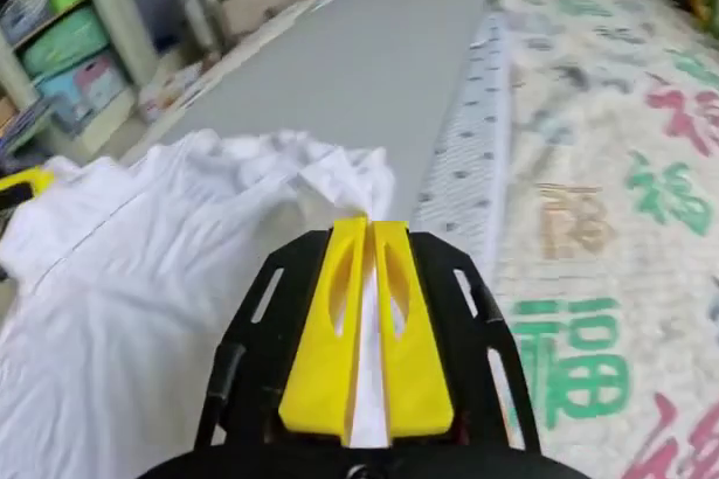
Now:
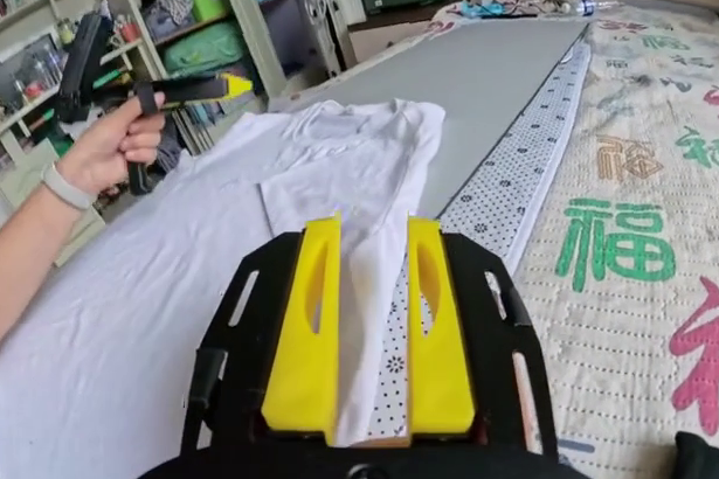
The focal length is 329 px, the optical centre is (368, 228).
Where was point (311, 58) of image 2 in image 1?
[183, 31]
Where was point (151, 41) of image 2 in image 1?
[7, 47]
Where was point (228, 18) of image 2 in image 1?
[88, 2]
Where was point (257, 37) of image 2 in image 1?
[121, 19]
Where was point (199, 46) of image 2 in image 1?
[59, 40]
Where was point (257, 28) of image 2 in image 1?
[121, 9]
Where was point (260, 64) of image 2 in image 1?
[125, 50]
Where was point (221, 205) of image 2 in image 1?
[101, 330]
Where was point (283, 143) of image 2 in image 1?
[152, 211]
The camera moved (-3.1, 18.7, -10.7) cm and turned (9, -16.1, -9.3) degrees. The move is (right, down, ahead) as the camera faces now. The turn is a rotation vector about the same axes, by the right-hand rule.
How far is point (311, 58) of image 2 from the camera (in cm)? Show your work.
Match in image 1: (183, 31)
Lens distortion: too large to triangulate
Depth by eye ≈ 336.3 cm
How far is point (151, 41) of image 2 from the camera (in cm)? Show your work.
Match in image 1: (7, 47)
Lens distortion: too large to triangulate
Depth by eye ≈ 202.4 cm
